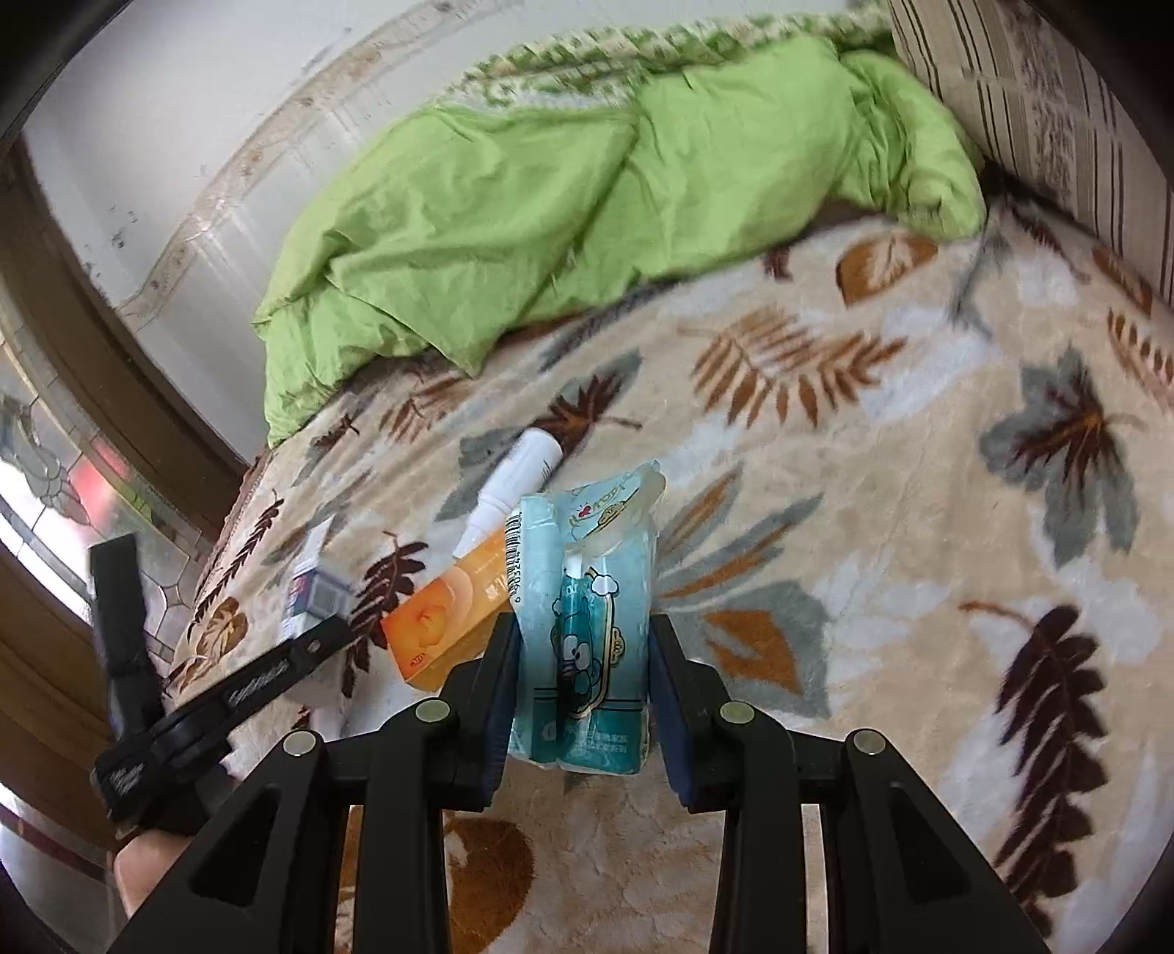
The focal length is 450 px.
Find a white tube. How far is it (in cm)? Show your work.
Pixel: (536, 452)
Edge pixels: (457, 558), (550, 436)
Size in the image = √((550 - 457)² + (558 - 436)²) = 153 px
Actual size ≈ 9.7 cm
Distance from the camera = focal length · actual size / size in the image = 450 · 9.7 / 153 = 28.5 cm
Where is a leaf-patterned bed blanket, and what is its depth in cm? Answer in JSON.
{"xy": [915, 518], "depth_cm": 16.3}
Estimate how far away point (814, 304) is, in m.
0.296
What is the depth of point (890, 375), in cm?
21.8
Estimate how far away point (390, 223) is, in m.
0.391
